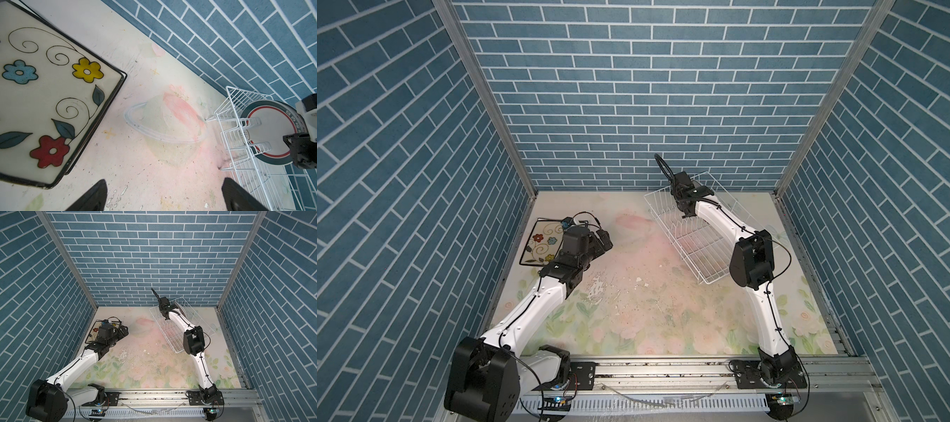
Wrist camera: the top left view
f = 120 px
Question: How far do I shift left or right to line up with the square flowered plate at (46,91)?
Answer: left by 18.3 cm

Question: by how far is the square flowered plate at (46,91) above or below the gripper axis in the wrist cam image
Answer: up by 3.6 cm

Question: Report the distance the square flowered plate at (46,91) lies ahead of the fingertips along the gripper's heading.
Answer: about 12.3 cm

